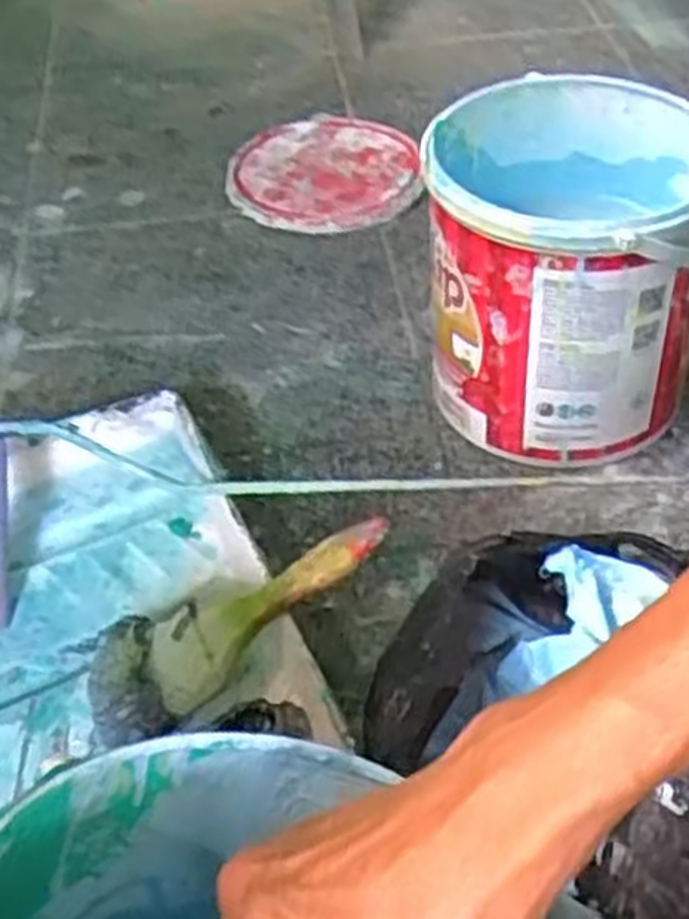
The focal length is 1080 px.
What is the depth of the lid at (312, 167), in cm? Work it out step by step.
Edges: (225, 174), (420, 174)
Real span ≈ 17.8 cm
Span in the image = 420 − 225 = 195 px
Depth = focal length × real span / span in the image = 1080 × 17.8 / 195 = 98.6 cm
